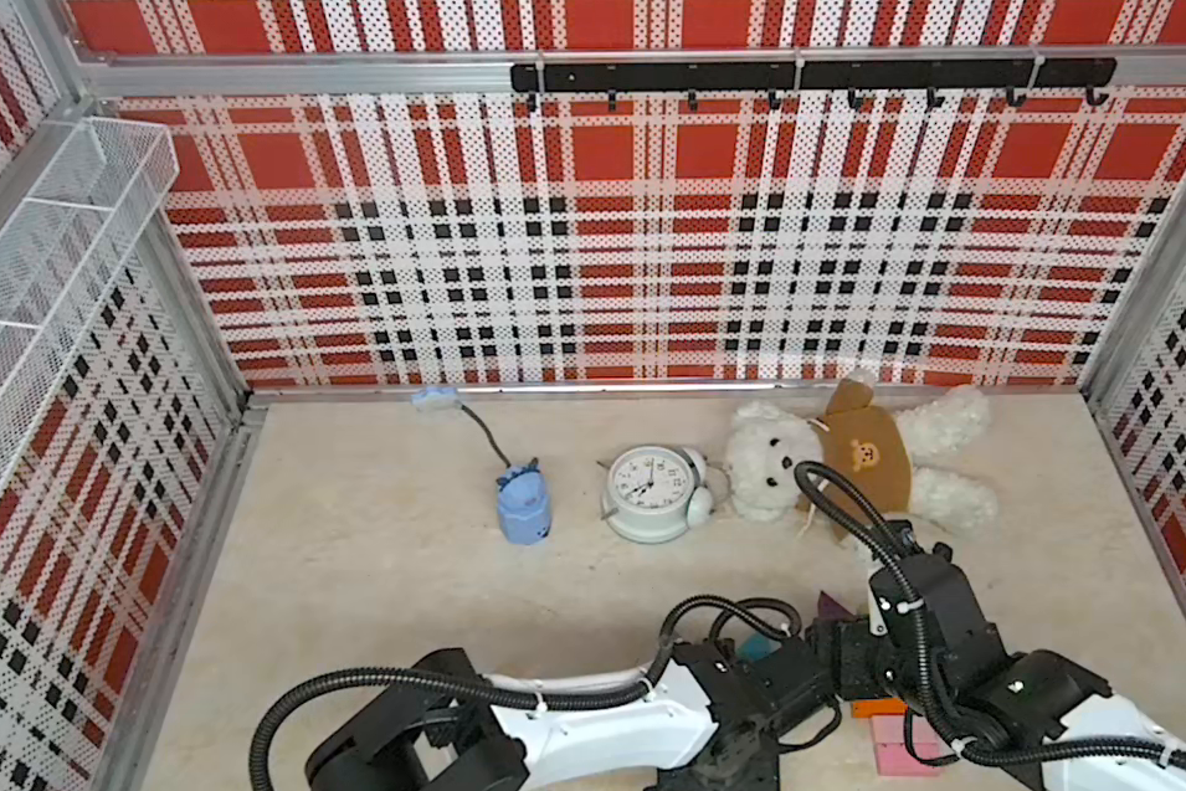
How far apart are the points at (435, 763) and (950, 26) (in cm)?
83.8
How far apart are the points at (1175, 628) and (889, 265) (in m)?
0.537
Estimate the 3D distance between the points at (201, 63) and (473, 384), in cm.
52.1
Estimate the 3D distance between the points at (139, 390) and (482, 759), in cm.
79.7
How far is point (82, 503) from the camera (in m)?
0.942
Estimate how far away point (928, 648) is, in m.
0.625
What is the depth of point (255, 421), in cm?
122.1
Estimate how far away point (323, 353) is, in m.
1.237
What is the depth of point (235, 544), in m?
1.085
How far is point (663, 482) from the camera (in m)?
1.091
